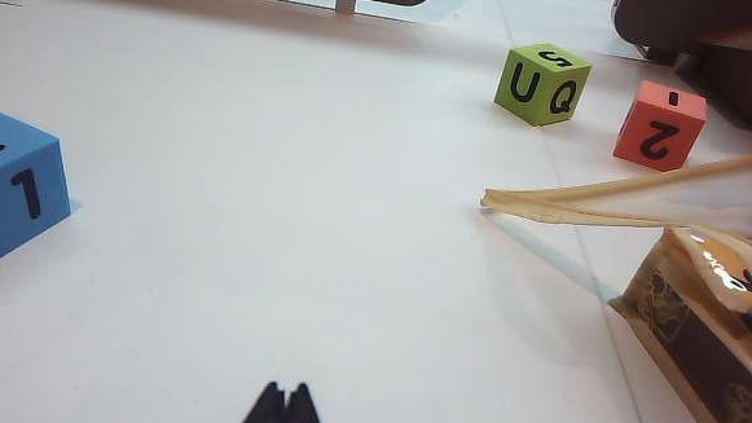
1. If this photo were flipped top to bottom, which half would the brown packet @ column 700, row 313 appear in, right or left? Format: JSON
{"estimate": "right"}
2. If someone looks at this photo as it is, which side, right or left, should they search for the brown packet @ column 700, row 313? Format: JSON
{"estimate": "right"}
